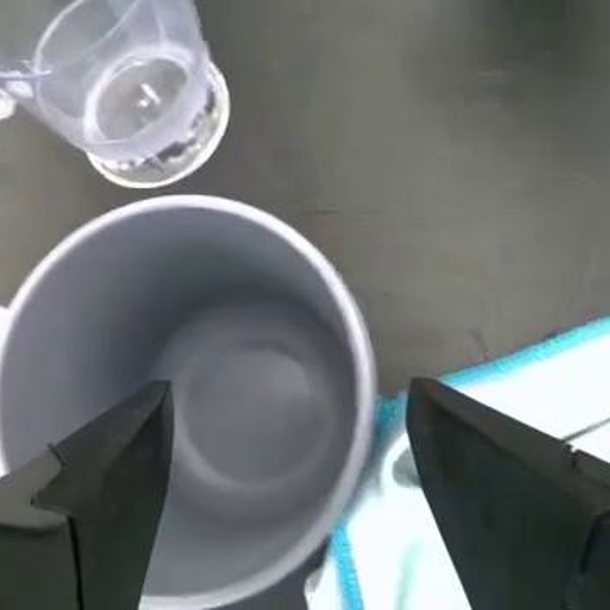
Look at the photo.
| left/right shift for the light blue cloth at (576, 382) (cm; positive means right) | +8.7 |
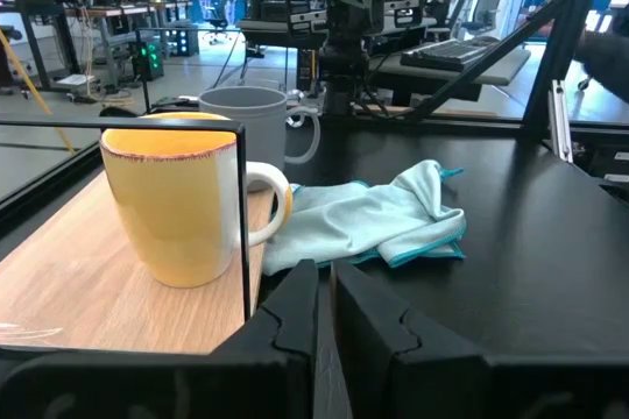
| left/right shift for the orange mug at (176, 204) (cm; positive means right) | -7.5 |
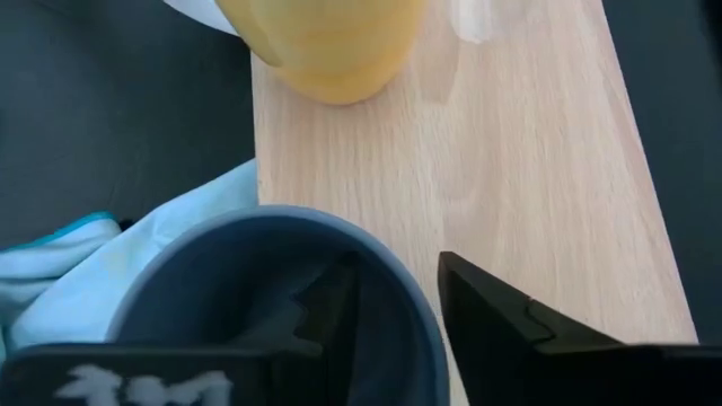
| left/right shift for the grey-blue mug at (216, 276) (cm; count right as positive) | -5.7 |
